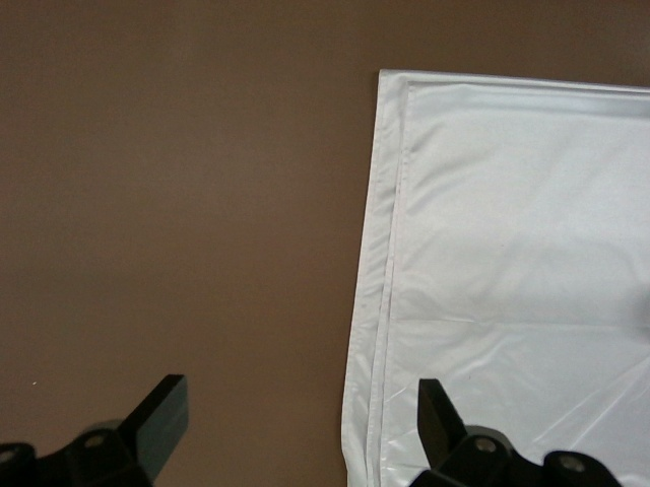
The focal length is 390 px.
<question>How much distance separates the camera from the spot at (462,460)?</question>
<answer>101 millimeters</answer>
<question>The spot at (559,63) is how far from the camera?</question>
<answer>560 millimeters</answer>
<question>How far off is the spot at (450,124) from whoever took this picture?</question>
<answer>574 millimeters</answer>
<question>Any idea how far the spot at (124,450) is from the spot at (462,460)?</question>
<answer>90 millimeters</answer>
<question>Quick one: depth of the spot at (124,450)?</question>
<answer>105 millimeters</answer>
<question>Depth estimate for the spot at (149,283), please.</question>
<answer>624 millimeters</answer>
<question>How far is the spot at (468,250) away from the spot at (559,63)?</question>
<answer>296 millimeters</answer>
<question>How far away from the viewer does the spot at (468,250) sit?</question>
<answer>596 millimeters</answer>
